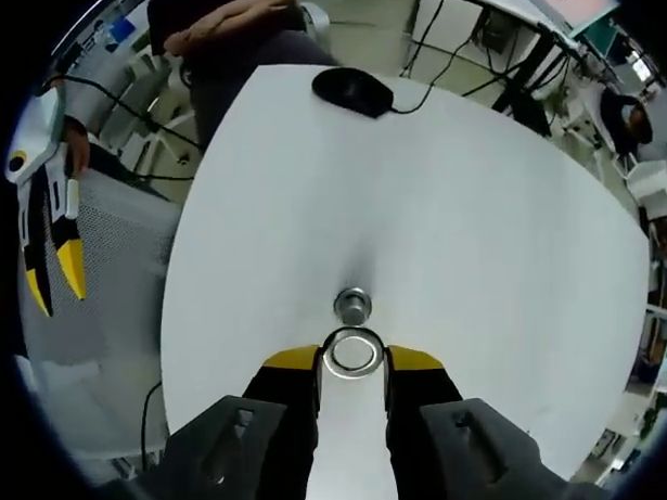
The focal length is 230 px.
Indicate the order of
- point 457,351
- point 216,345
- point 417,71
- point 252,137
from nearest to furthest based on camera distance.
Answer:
point 457,351 → point 216,345 → point 252,137 → point 417,71

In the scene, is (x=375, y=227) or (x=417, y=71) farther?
(x=417, y=71)

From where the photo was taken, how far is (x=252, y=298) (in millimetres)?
243

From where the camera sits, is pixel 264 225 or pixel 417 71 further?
pixel 417 71

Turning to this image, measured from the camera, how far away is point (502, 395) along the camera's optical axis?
20.4 cm

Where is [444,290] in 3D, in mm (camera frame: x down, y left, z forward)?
(45, -121, 229)

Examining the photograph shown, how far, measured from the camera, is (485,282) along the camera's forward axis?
0.226 metres

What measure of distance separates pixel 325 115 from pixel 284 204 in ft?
0.431

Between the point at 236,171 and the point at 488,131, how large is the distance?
356 mm

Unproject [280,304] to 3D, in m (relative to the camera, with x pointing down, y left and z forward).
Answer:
(0.059, 0.058, 0.240)

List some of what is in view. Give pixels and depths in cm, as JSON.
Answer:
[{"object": "threaded stud", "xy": [353, 305], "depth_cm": 16.8}, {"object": "washer", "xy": [351, 353], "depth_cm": 22.9}]

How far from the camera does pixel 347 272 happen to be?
0.239 m

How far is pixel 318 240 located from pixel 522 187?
292 mm

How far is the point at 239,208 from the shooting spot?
255 millimetres

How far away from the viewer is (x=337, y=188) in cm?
24.9

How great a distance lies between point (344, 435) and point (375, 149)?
1.168 ft

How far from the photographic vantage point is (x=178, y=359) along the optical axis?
241 mm

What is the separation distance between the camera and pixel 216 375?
23.6cm
